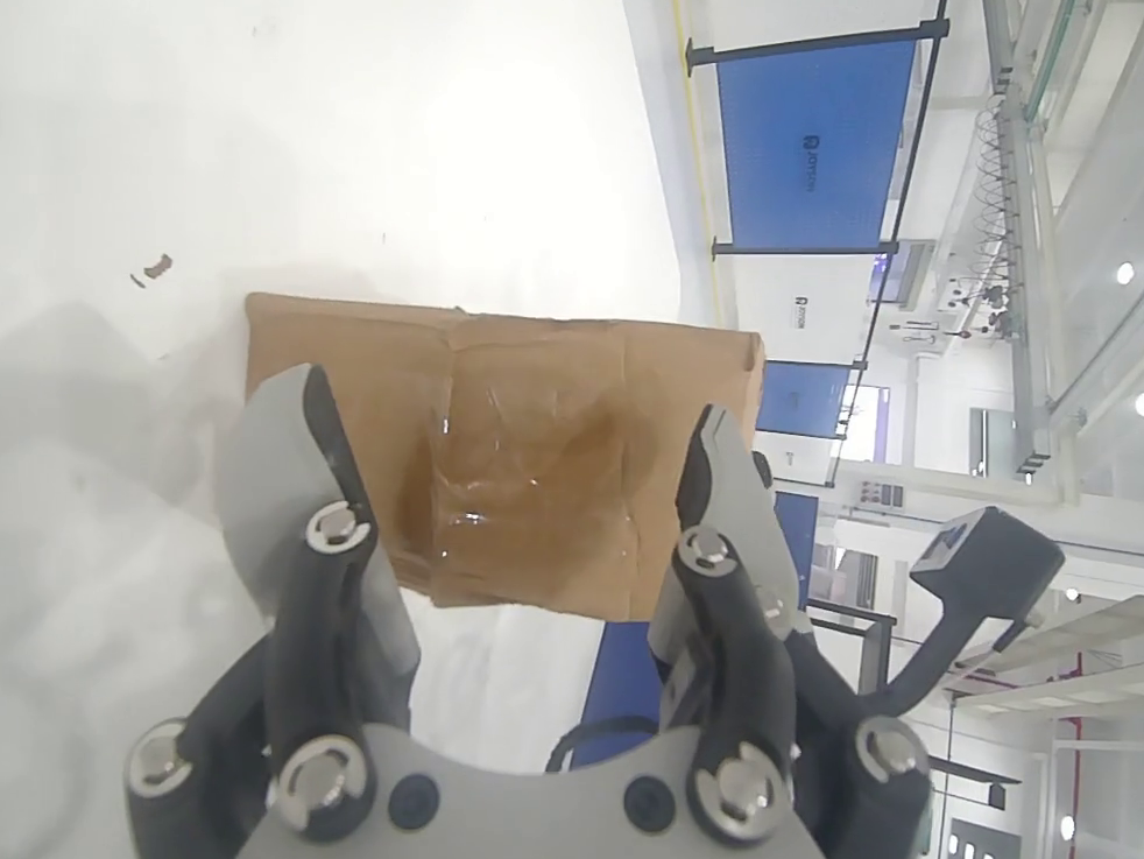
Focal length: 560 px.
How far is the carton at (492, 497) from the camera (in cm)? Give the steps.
Physical size ≈ 7.8 cm
Edges: (485, 605), (506, 316)
Apparent size = sqrt((506 - 485)^2 + (605 - 316)^2) = 290 px
Distance from the camera = focal length * physical size / apparent size = 560 * 7.8 / 290 = 15.1 cm
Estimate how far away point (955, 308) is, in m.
5.682
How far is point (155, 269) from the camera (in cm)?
14.5
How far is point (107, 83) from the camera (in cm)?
12.8
